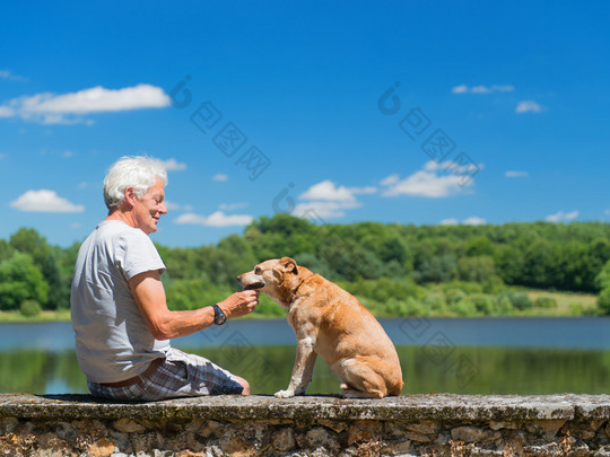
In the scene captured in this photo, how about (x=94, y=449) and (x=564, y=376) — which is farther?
(x=564, y=376)

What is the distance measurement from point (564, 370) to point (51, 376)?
19.3 metres

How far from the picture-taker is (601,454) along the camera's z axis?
14.0ft

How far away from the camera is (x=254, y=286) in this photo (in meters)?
4.79

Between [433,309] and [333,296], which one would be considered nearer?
[333,296]

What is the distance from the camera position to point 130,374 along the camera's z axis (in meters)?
4.48

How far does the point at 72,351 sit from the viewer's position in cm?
3656

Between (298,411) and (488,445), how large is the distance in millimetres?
1234

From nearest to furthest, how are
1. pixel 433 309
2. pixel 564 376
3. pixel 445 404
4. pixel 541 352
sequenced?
pixel 445 404 < pixel 564 376 < pixel 541 352 < pixel 433 309

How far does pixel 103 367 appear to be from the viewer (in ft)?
14.6

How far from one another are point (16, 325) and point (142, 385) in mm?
70206

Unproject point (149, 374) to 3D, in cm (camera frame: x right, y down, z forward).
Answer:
(-105, 98, 455)

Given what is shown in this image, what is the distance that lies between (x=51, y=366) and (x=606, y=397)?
86.6ft

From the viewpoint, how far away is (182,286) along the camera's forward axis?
6898 centimetres

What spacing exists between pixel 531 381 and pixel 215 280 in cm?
5569

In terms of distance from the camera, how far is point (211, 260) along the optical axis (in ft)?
256

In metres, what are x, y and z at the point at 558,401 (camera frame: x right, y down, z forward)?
(1.66, 1.13, 4.36)

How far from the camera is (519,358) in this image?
3185cm

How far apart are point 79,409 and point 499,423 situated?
106 inches

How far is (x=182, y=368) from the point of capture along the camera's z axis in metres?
4.69

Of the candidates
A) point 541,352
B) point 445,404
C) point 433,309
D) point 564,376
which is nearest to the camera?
point 445,404

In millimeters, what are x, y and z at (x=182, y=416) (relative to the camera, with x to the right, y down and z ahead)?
(-785, 1209, 4323)

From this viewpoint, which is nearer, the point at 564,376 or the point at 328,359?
the point at 328,359
